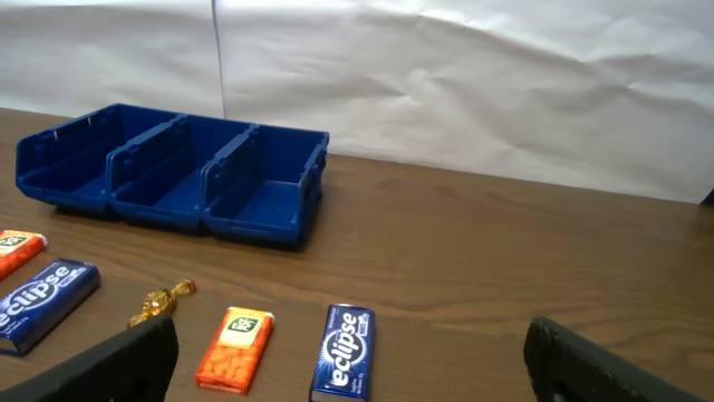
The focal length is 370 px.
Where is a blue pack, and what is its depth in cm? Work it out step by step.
Pixel: (340, 379)
Edge pixels: (320, 352), (372, 358)
Apparent size = √((372 − 320)² + (358 − 352)²) = 52 px
True size ≈ 3.7 cm
Distance from the camera = focal length × true size ÷ apparent size = 370 × 3.7 ÷ 52 = 26.3 cm
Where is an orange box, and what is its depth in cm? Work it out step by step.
Pixel: (231, 357)
Edge pixels: (212, 341), (259, 359)
Apparent size = √((259 − 212)² + (359 − 341)²) = 50 px
True size ≈ 3.7 cm
Distance from the camera = focal length × true size ÷ apparent size = 370 × 3.7 ÷ 50 = 27.4 cm
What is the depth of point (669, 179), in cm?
58.2
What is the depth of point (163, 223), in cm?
38.7
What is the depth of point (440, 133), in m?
0.59
